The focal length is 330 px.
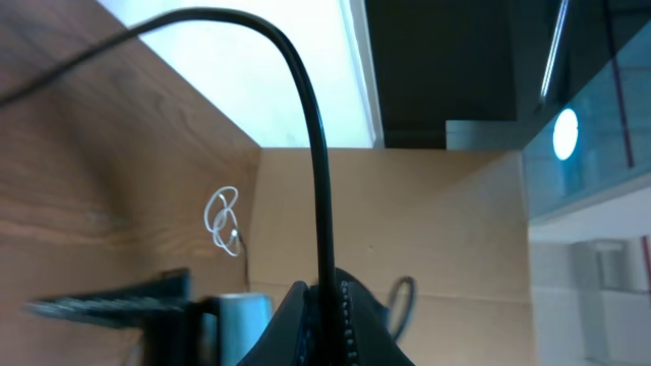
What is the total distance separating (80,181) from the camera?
463mm

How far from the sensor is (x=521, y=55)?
819mm

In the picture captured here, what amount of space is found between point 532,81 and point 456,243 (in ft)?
1.604

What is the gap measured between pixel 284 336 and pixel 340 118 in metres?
0.781

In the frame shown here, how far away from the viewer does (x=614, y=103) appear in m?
1.239

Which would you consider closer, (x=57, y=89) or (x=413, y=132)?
(x=57, y=89)

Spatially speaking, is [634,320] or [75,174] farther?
[634,320]

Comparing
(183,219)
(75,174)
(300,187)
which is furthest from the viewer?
(300,187)

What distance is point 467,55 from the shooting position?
0.759m

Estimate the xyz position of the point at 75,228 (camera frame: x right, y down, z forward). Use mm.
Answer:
(-352, 63, 457)

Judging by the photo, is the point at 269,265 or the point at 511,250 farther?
the point at 269,265

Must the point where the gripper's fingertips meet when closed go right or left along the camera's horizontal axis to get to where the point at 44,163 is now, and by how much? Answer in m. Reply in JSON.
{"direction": "left", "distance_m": 0.359}

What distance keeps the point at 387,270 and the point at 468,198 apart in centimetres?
30.3

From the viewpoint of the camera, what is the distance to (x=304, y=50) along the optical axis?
567mm

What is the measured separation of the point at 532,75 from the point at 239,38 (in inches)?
30.41

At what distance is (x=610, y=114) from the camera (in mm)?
1261

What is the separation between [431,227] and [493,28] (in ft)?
1.671

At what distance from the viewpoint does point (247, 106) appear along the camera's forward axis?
2.586 feet

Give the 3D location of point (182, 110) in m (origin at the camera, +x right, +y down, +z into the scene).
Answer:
(-0.299, -0.151, 0.678)

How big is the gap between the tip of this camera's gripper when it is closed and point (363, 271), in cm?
85.7

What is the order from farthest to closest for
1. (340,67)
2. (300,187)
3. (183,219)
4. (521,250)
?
1. (300,187)
2. (521,250)
3. (183,219)
4. (340,67)

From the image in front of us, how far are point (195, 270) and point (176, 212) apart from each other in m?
0.152

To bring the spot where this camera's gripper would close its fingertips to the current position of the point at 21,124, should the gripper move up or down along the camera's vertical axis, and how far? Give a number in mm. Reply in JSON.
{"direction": "up", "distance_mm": 104}

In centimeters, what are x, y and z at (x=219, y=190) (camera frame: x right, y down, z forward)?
(-27.1, 1.8, 82.3)

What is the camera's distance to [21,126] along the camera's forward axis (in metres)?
0.389

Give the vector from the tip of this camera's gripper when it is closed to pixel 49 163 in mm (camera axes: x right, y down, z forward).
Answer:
(-358, -60, 326)

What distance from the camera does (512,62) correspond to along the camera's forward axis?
0.823 meters
